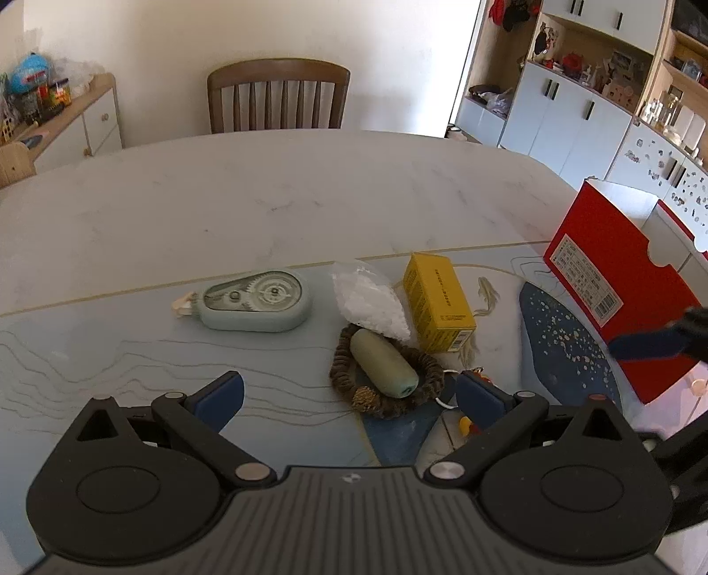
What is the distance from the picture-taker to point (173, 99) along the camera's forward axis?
2.710ft

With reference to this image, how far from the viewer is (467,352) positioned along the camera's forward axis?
23.4 cm

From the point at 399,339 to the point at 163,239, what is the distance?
226 mm

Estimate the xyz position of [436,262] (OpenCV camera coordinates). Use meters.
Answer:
(0.066, -0.025, 0.248)

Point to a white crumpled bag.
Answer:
(369, 299)

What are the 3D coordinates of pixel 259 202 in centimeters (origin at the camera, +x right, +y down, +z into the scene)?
(-9.3, -9.4, 32.0)

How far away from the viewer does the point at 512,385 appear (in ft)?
0.72

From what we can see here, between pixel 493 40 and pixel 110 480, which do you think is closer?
pixel 110 480

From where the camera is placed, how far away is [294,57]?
87.6cm

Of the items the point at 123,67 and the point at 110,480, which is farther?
the point at 123,67

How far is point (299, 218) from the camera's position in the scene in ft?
1.02

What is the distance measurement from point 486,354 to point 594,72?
2.70 metres

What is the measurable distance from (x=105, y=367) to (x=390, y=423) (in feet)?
0.64

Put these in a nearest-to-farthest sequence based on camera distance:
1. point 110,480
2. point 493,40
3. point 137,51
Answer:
1. point 110,480
2. point 137,51
3. point 493,40

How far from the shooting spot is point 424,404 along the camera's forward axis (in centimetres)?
20.0

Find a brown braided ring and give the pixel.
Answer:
(432,385)

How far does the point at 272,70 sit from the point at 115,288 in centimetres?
91.0

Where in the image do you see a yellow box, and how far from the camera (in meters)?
(438,301), 0.220 meters

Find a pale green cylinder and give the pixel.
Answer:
(383, 363)

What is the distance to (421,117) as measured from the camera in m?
1.20

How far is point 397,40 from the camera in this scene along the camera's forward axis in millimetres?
916
